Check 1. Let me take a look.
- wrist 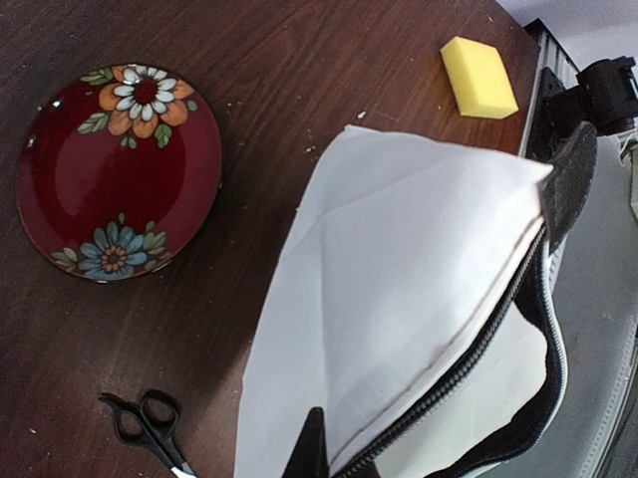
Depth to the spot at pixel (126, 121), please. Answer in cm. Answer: 20.1 cm
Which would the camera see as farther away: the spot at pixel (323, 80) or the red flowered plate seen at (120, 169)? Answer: the spot at pixel (323, 80)
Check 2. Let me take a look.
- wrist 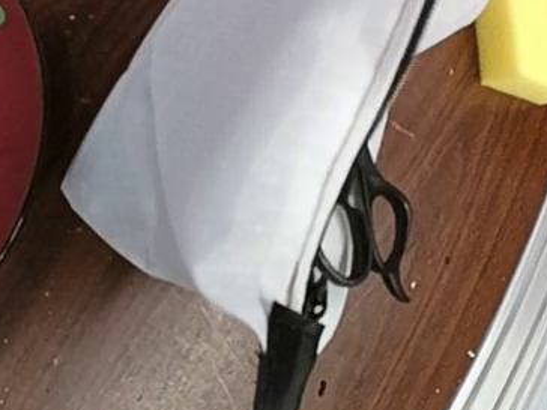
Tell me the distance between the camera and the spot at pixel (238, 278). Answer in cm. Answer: 10.6 cm
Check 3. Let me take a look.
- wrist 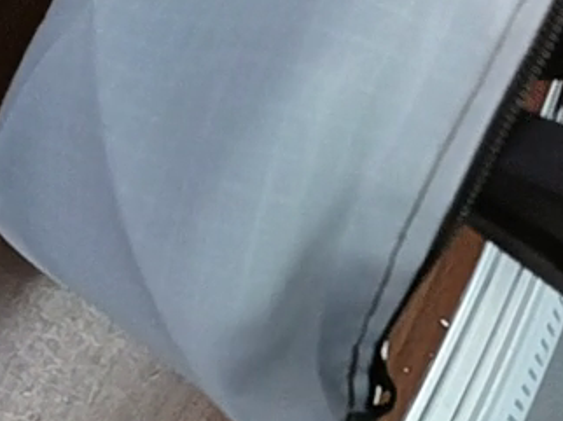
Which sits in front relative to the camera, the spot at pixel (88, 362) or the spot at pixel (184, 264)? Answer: the spot at pixel (184, 264)
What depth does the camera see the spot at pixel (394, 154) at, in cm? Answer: 7.1 cm
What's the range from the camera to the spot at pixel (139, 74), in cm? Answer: 8.6 cm
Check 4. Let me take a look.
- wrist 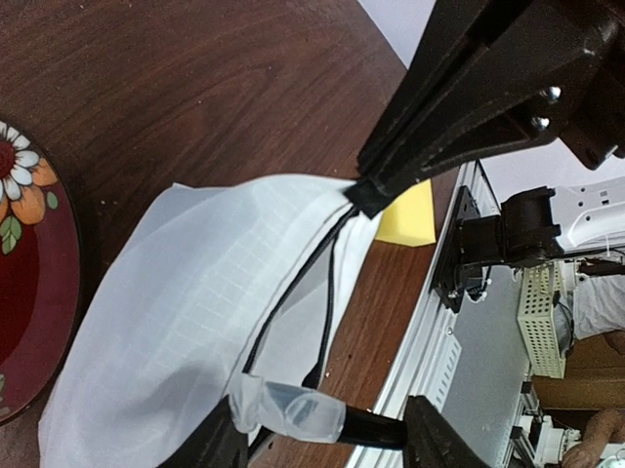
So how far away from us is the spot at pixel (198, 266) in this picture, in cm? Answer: 9.5 cm
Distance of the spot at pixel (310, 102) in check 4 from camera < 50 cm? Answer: yes
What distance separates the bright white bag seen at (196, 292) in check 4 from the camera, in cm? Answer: 9.4 cm
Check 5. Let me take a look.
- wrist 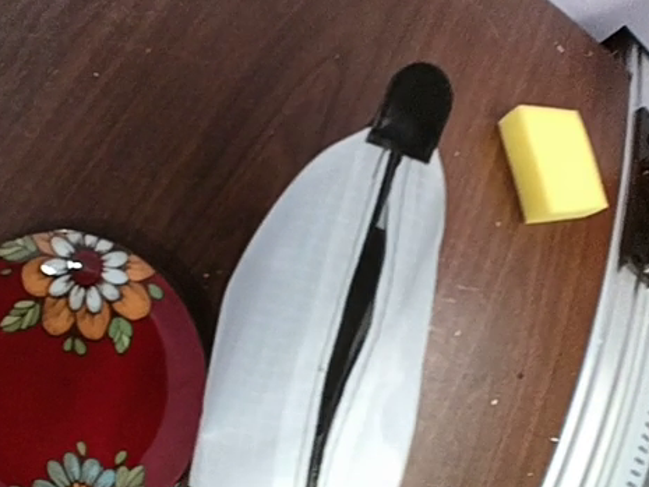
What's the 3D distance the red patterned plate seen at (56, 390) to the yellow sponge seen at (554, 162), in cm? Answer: 35.5 cm
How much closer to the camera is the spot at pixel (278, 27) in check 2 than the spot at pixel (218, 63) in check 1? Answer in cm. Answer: 12.9 cm
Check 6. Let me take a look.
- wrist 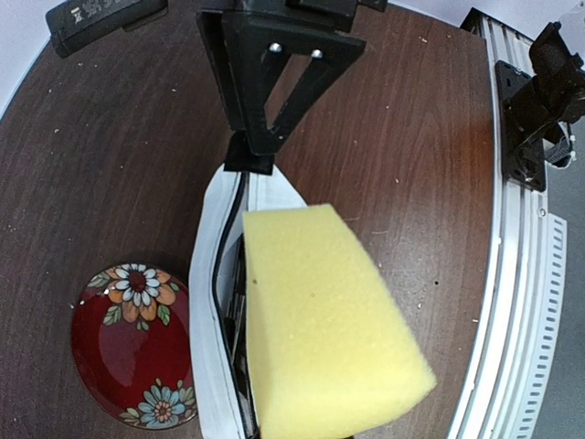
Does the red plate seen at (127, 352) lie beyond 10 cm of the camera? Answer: yes
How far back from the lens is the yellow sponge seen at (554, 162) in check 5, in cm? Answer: 31.7 cm
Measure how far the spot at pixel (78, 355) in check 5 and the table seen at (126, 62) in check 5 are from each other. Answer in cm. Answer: 18.4 cm
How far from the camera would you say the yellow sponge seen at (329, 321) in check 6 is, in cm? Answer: 6.0 cm
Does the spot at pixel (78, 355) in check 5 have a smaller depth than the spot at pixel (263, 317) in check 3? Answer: no
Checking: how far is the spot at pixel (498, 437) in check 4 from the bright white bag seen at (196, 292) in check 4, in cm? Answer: 66.4 cm
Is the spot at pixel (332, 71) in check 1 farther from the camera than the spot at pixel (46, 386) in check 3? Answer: yes
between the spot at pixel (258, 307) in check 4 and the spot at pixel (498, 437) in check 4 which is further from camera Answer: the spot at pixel (498, 437) in check 4
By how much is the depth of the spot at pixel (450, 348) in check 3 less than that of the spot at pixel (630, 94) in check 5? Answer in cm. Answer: 14.9 cm
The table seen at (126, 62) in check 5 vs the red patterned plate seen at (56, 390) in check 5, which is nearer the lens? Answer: the red patterned plate
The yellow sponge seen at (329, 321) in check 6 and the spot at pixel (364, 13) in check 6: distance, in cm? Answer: 44.4 cm
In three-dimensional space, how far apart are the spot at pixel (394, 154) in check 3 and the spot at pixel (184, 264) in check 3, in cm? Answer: 3.2 cm
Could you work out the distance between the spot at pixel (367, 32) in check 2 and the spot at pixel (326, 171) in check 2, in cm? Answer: 3.1 cm
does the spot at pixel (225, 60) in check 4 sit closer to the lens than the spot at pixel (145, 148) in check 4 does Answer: no
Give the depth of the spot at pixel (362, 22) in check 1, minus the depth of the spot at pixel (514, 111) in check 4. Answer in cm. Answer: 18.6 cm
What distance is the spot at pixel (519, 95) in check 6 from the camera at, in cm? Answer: 29.0 cm
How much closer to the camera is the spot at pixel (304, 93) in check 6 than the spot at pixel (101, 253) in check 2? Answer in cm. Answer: 3.8 cm
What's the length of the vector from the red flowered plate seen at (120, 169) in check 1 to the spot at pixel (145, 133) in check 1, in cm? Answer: 3.1 cm
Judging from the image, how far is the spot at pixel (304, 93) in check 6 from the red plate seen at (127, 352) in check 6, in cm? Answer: 26.8 cm
